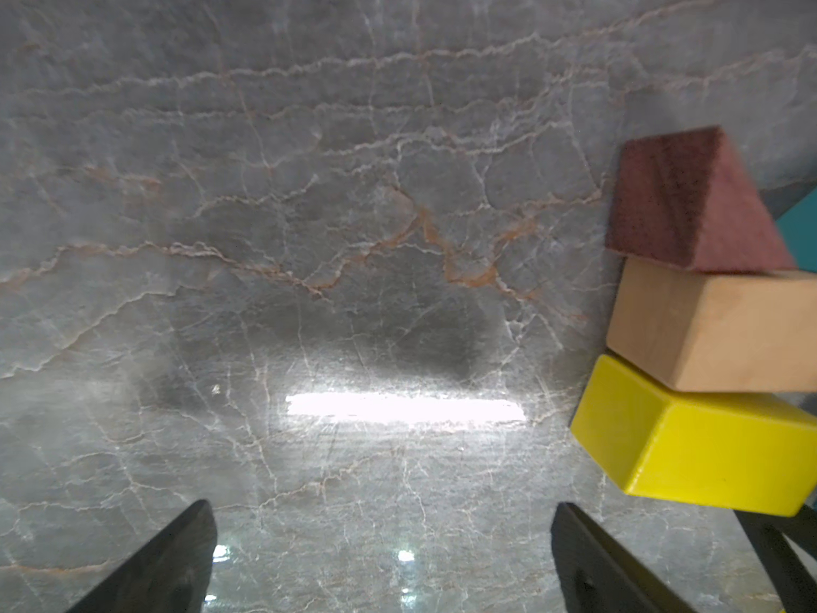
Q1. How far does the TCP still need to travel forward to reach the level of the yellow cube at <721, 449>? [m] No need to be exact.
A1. 0.01 m

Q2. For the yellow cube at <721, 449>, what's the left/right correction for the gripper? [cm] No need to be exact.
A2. right by 9 cm

